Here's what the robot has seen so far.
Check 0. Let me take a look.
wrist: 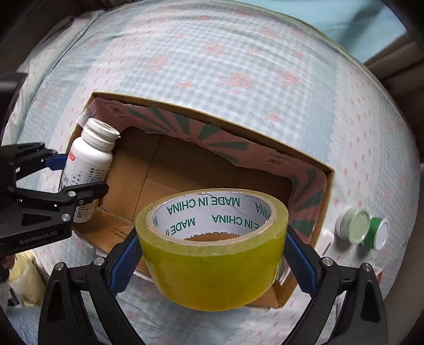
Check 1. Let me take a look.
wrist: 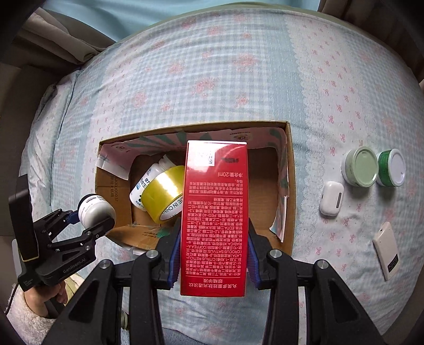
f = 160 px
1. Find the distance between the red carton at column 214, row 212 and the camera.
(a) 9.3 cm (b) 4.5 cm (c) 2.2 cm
(a) 9.3 cm
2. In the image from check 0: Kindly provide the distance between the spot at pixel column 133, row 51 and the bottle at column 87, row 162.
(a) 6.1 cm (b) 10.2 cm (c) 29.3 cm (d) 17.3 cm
(c) 29.3 cm
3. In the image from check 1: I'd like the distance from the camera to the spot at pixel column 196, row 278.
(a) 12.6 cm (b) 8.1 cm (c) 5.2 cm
(b) 8.1 cm
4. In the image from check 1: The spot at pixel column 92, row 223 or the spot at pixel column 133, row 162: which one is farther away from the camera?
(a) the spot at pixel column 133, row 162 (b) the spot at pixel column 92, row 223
(a) the spot at pixel column 133, row 162
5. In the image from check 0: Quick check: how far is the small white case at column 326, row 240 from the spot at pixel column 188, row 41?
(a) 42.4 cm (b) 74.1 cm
(a) 42.4 cm
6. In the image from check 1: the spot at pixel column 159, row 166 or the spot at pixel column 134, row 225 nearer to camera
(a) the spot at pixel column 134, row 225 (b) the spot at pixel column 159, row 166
(b) the spot at pixel column 159, row 166
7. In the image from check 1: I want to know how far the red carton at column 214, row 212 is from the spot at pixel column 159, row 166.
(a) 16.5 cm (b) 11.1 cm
(a) 16.5 cm
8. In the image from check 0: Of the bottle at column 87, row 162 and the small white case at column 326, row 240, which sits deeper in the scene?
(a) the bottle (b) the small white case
(b) the small white case
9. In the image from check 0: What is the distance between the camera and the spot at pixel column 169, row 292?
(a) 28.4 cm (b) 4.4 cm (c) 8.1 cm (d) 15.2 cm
(c) 8.1 cm
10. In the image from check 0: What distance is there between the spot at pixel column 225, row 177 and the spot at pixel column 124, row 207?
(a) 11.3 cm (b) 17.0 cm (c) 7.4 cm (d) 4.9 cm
(b) 17.0 cm
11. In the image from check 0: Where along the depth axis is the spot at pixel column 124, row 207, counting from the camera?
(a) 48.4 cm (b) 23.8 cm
(b) 23.8 cm
